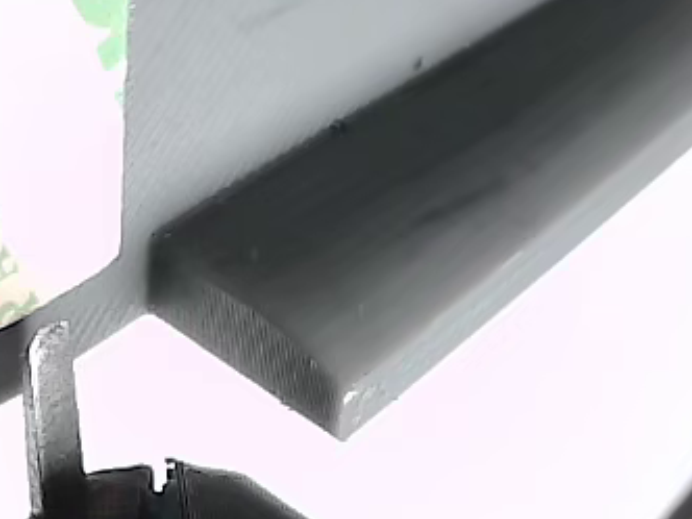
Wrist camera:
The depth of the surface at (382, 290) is 11.7cm.
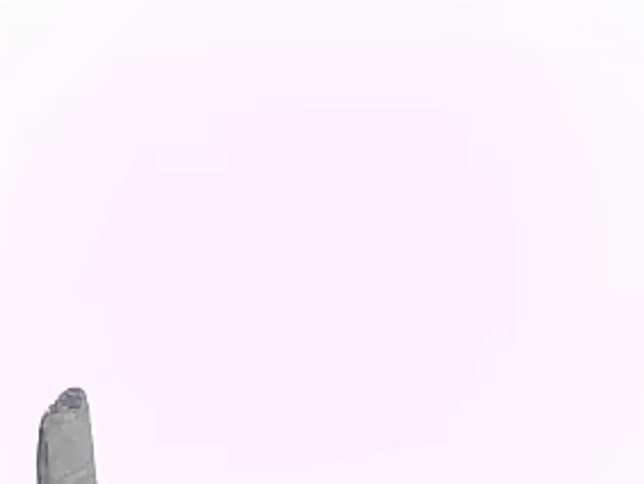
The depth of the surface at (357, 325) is 30.7cm.
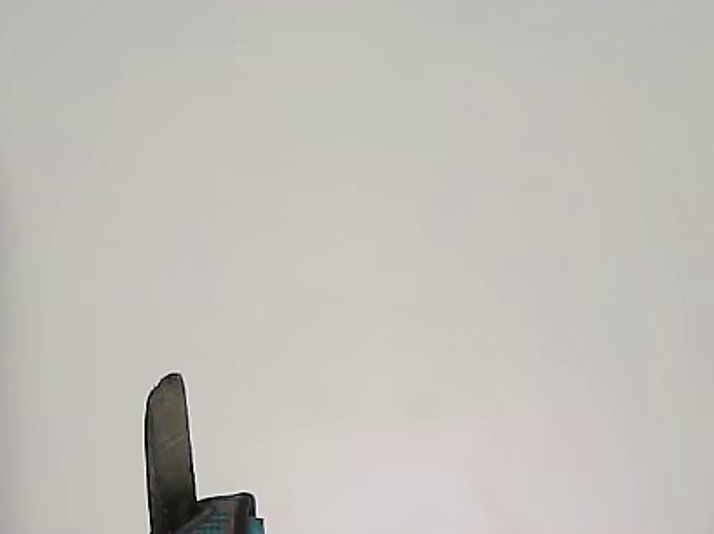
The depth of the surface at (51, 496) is 28.9cm.
